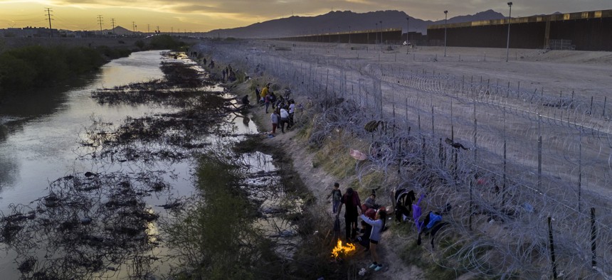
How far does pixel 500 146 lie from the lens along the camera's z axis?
11.3m

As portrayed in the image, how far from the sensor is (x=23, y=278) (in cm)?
934

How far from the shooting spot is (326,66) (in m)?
45.8

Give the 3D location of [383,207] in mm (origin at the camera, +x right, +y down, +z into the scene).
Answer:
(1580, 1376, 9453)

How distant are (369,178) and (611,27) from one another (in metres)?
49.3

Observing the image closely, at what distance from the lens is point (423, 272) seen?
7910mm

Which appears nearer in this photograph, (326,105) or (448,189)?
(448,189)

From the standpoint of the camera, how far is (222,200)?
9250 millimetres

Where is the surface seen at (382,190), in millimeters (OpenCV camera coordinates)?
(1830, 1200, 11055)

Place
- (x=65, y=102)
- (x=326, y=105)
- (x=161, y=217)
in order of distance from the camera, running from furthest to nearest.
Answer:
(x=65, y=102) > (x=326, y=105) > (x=161, y=217)

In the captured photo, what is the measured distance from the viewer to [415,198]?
9.66m

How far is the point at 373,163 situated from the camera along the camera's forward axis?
12023mm

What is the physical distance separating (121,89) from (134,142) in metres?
22.8

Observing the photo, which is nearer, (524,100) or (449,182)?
(449,182)

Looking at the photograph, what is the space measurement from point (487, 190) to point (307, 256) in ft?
11.9

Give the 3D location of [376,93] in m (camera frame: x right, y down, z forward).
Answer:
(2.69, -1.79, 17.75)

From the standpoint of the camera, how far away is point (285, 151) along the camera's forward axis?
59.6ft

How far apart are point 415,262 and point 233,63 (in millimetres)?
49856

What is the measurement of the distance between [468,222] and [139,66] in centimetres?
7190

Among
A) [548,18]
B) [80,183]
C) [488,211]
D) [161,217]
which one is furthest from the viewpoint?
[548,18]

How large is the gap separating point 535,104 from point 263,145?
1097cm

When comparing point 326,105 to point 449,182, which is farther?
point 326,105

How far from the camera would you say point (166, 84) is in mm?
45469
